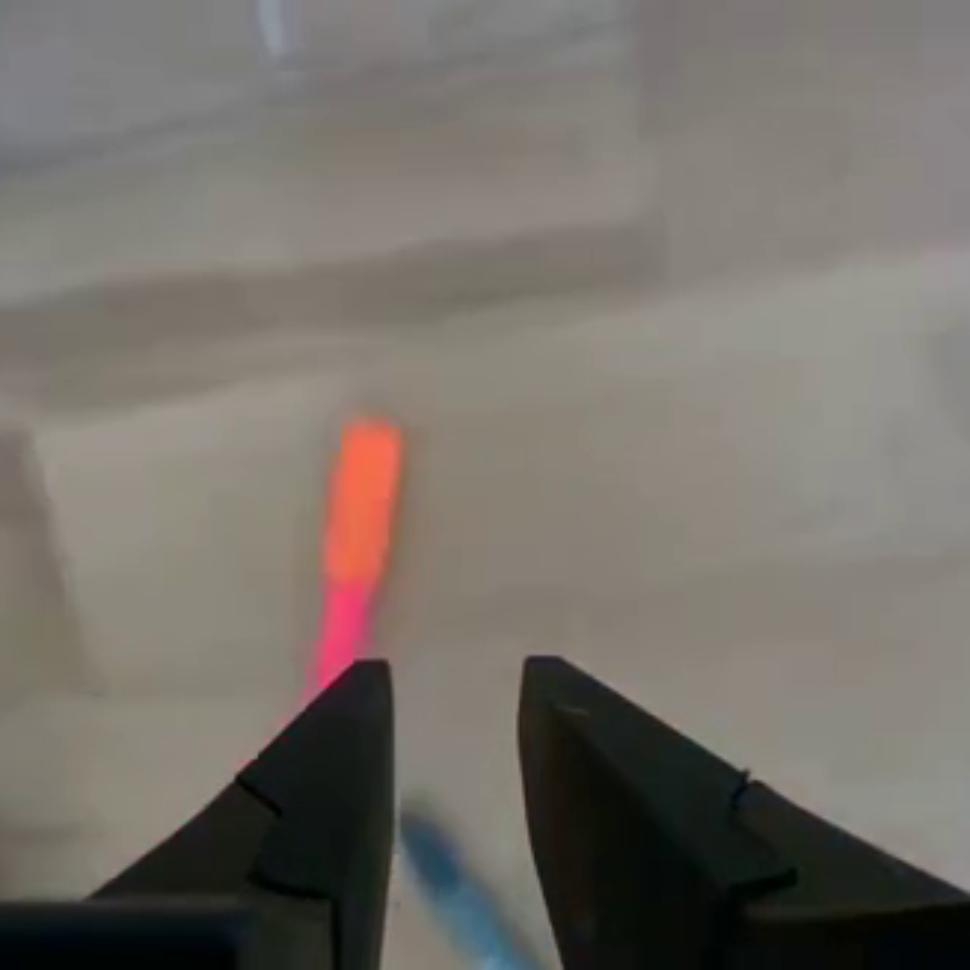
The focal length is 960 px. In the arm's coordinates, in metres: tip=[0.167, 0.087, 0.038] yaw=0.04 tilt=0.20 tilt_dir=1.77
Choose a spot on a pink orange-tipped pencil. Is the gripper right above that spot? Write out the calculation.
Pink orange-tipped pencil: at (363, 499)
Going straight down, the gripper lands at: (433, 606)
Offset right in the image ≈ -0.012 m
Offset up in the image ≈ 0.019 m
Image right, in the arm's axes = (cos(yaw), sin(yaw)) = (cos(0.04), sin(0.04)) = (0.999, 0.040)
Image up, in the arm's axes = (-sin(yaw), cos(yaw)) = (-0.040, 0.999)
Move = offset right · image right + offset up · image up = -0.012 · (0.999, 0.040) + 0.019 · (-0.040, 0.999) = (-0.013, 0.019) m
Goal = tip + move = (0.167, 0.087) + (-0.013, 0.019) = (0.154, 0.106) m
Length of the move = √((-0.013)² + 0.019²) = 0.023 m
Lined up (within 0.02 m)? 0.023 ≥ 0.02, so no
